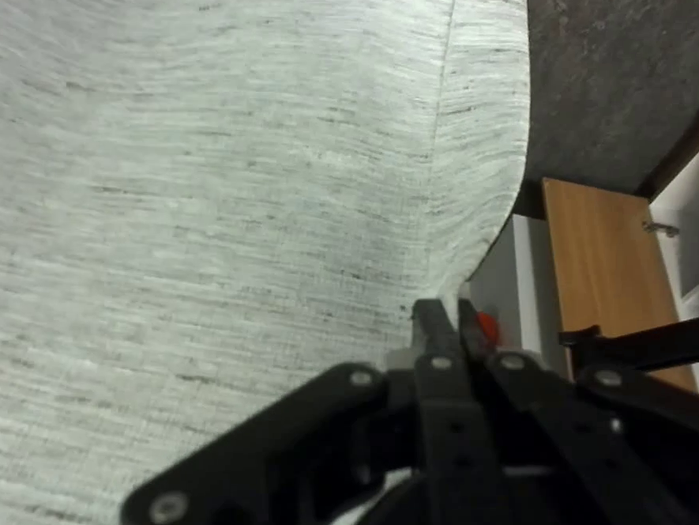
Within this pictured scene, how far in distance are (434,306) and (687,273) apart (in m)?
1.849

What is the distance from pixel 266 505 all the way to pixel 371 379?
1.50 inches

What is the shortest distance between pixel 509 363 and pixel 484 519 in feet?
0.183

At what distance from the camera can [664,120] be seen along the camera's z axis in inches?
68.20

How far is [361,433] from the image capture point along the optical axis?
0.389ft

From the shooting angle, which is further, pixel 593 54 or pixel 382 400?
pixel 593 54

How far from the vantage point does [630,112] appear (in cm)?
171.4

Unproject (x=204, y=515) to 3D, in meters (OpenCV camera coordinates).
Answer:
(-0.021, 0.037, 0.084)

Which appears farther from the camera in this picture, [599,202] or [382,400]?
[599,202]

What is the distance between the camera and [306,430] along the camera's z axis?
0.337 ft

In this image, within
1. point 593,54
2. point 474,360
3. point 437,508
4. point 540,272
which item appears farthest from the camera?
point 540,272

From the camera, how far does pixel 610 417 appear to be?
0.365ft

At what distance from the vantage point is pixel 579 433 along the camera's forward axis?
3.82 inches

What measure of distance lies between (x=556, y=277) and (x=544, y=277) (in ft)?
0.263

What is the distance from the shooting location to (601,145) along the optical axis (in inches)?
71.75

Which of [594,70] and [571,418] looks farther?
[594,70]

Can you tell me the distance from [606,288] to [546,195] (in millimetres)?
373

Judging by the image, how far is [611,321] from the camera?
5.465 ft

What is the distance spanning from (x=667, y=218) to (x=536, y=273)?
46.8 cm

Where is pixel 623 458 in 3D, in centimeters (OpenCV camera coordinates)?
(4.3, 3.0, 9.1)

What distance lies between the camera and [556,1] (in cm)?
145.2

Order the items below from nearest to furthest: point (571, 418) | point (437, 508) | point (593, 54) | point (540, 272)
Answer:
point (437, 508) < point (571, 418) < point (593, 54) < point (540, 272)

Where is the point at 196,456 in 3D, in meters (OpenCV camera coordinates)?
(-0.026, 0.033, 0.097)
